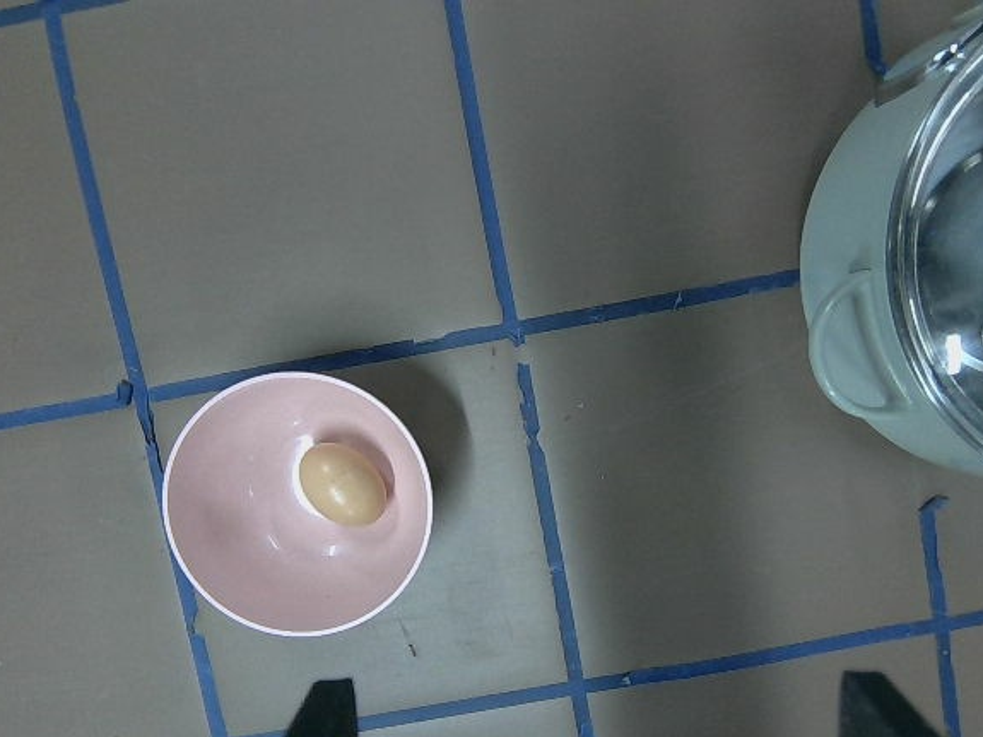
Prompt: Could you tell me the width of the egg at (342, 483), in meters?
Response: 0.057

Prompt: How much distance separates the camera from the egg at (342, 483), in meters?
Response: 0.464

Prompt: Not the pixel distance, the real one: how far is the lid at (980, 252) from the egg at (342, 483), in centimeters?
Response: 39.0

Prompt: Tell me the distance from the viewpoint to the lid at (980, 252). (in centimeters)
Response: 44.9

